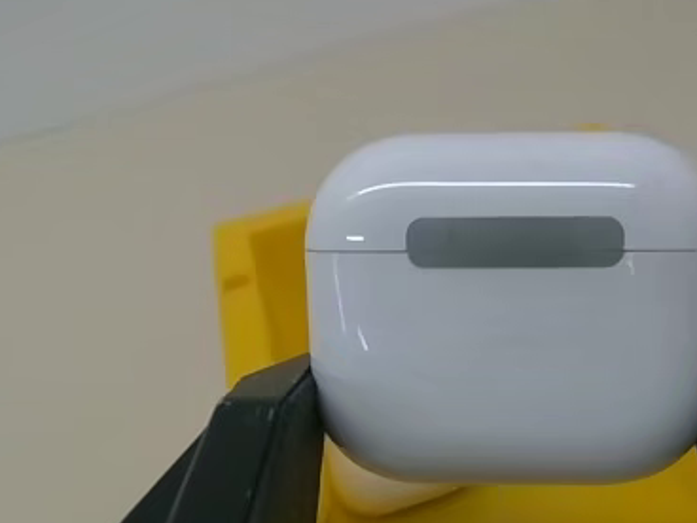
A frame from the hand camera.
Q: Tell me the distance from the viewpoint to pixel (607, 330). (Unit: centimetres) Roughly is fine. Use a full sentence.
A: Pixel (607, 330) lies at roughly 8 cm from the camera.
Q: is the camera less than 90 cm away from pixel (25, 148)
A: Yes
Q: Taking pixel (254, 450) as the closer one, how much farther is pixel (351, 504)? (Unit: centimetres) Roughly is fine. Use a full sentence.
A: From the camera, pixel (351, 504) is more distant than pixel (254, 450) by 12 cm.
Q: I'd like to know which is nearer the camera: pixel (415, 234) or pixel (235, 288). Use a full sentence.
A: Measured from the camera, the closer of pixel (415, 234) and pixel (235, 288) is pixel (415, 234).
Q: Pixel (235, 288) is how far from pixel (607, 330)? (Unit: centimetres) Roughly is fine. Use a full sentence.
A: Pixel (607, 330) and pixel (235, 288) sit about 12 cm from each other.
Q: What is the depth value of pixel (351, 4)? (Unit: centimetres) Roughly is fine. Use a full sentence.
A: The z-distance from the camera to pixel (351, 4) is 51 cm.
